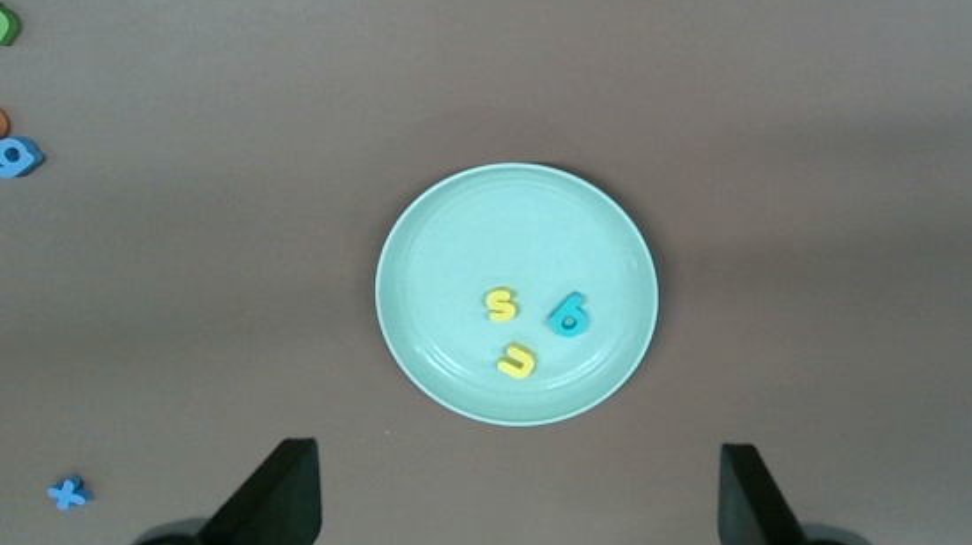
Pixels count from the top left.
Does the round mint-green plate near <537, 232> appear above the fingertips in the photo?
Yes.

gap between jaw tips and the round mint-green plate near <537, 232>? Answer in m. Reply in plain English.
The fingertips are 0.327 meters from the round mint-green plate near <537, 232>.

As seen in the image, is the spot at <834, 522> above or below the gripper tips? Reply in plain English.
In the image, the spot at <834, 522> is below the gripper tips.

